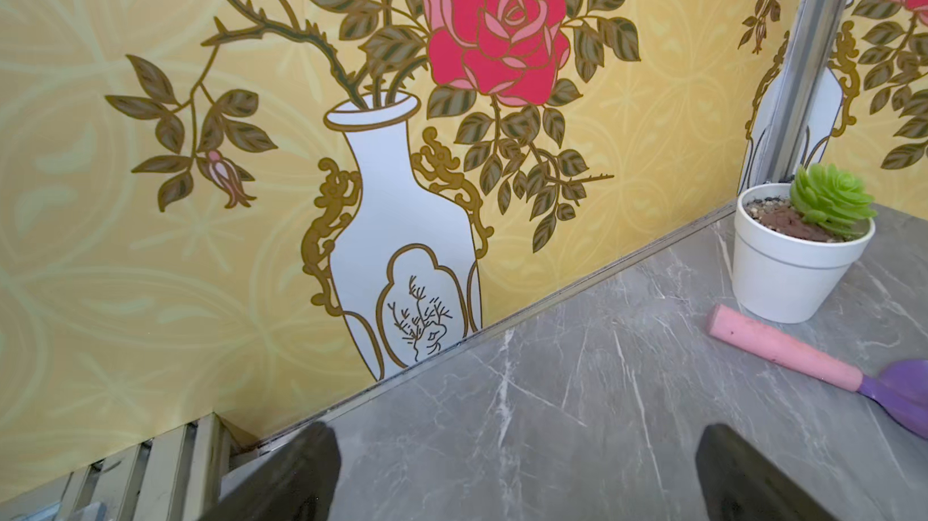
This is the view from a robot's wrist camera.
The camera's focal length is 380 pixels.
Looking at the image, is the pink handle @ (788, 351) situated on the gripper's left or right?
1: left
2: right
2: right
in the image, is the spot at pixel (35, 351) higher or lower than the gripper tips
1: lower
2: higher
2: higher
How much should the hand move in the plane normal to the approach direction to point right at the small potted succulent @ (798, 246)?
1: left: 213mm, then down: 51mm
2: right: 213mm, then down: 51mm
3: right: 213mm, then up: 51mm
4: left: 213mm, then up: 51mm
2: right: 213mm, then down: 51mm
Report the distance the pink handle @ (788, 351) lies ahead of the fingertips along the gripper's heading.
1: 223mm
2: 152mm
2: 152mm
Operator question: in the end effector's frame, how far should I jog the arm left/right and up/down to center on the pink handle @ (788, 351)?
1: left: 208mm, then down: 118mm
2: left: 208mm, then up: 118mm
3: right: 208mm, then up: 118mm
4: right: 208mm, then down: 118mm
4: right: 208mm, then down: 118mm
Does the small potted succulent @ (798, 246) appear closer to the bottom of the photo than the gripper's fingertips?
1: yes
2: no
2: no
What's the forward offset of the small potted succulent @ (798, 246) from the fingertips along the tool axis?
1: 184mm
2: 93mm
1: 184mm
